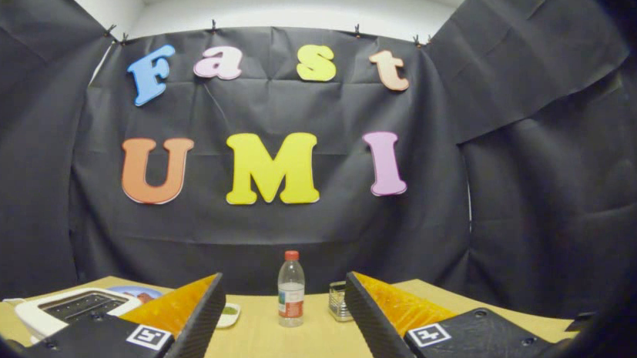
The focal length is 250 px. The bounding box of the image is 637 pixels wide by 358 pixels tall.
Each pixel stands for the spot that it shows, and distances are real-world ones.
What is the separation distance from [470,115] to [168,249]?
56.93 inches

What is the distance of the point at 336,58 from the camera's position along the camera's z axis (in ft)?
3.641

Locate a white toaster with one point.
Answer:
(58,312)

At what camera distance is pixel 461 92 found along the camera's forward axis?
3.284 ft

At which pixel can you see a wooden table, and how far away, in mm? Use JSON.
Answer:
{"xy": [269, 346], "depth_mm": 394}

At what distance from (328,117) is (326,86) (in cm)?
17.8

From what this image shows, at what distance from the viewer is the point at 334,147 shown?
1.025 metres

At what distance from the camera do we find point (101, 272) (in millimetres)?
632

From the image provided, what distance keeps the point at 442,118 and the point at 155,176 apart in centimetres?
132.6

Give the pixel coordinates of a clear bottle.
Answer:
(291, 289)

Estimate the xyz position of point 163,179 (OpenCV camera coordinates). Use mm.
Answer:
(-601, 11, 836)

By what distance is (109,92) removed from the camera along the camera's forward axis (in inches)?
30.29

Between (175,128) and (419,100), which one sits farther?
(419,100)

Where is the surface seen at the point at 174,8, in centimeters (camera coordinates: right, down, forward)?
(-99.3, -139.7, 111.9)

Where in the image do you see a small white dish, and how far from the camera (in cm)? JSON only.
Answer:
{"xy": [229, 318], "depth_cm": 50.4}

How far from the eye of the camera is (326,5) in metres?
1.291

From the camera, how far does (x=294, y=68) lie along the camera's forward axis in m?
1.051

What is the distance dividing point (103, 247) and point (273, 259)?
0.710 m

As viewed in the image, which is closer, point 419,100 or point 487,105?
point 487,105

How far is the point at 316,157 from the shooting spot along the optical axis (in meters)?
1.002
